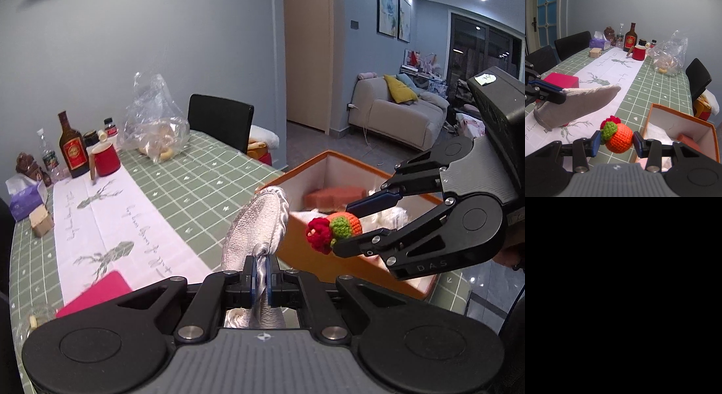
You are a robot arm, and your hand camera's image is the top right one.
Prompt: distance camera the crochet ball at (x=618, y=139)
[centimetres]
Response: ~13.7cm

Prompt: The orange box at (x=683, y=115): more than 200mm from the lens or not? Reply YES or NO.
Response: YES

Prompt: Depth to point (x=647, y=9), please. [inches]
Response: ~32.5in

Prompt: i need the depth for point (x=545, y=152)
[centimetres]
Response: ~6.9cm

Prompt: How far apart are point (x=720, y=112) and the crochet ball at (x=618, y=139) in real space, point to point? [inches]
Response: ~62.8in

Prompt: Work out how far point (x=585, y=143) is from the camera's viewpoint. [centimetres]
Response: ~9.9cm

